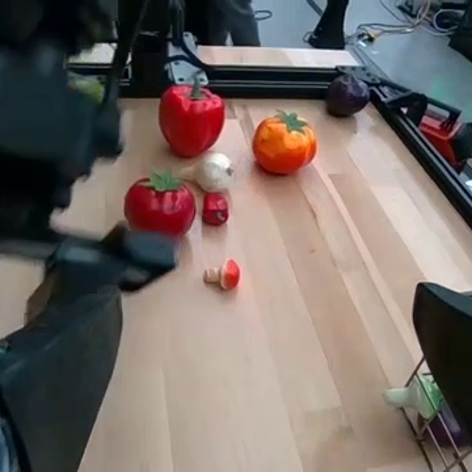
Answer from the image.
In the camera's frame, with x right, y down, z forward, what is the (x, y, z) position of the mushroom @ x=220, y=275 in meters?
[-0.001, 0.038, 0.415]
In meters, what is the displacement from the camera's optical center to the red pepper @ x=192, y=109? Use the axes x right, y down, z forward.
[-0.036, -0.150, 0.505]
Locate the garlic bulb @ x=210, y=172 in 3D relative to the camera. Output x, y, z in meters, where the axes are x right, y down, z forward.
[-0.014, -0.073, 0.489]
